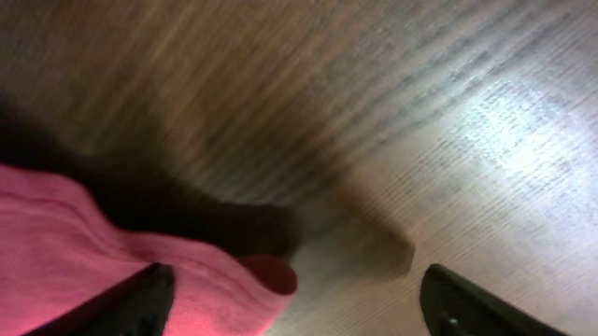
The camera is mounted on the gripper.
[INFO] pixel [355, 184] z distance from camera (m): 0.085
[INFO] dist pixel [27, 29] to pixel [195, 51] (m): 0.035
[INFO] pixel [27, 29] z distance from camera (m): 0.063
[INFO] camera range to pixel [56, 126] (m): 0.073
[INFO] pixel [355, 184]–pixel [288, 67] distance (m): 0.036
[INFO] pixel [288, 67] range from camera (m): 0.070
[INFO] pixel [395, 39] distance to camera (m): 0.069
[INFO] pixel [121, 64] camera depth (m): 0.068
